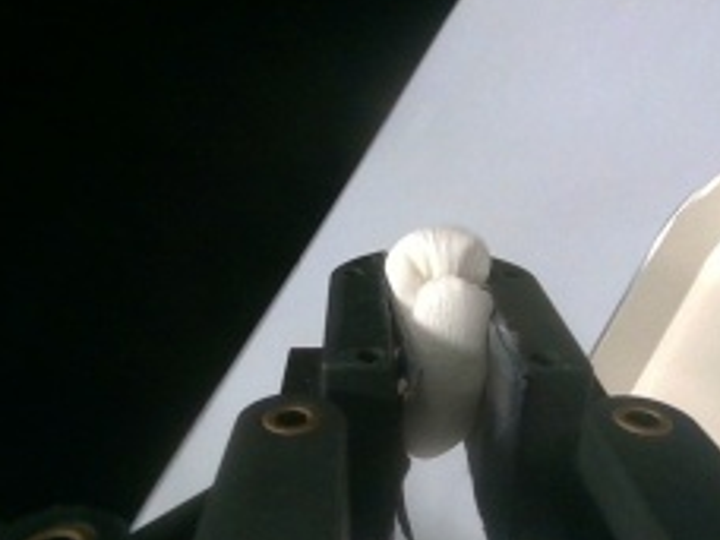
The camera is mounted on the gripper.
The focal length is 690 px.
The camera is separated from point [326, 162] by 1019 mm.
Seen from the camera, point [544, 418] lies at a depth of 78 mm.
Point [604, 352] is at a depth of 227 mm.
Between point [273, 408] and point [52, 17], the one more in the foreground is point [273, 408].
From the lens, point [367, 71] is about 1004 mm away.
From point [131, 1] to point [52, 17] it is 104 mm.
